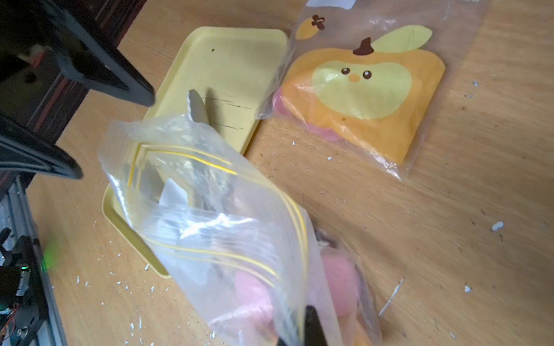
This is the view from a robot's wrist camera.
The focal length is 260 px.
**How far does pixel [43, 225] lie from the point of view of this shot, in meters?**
0.524 m

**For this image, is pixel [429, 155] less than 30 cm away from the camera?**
yes

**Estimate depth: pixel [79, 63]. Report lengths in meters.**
0.185 m

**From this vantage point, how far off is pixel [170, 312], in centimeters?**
29.3 cm

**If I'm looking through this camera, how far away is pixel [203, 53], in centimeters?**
42.0 cm

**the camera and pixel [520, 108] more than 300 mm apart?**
no

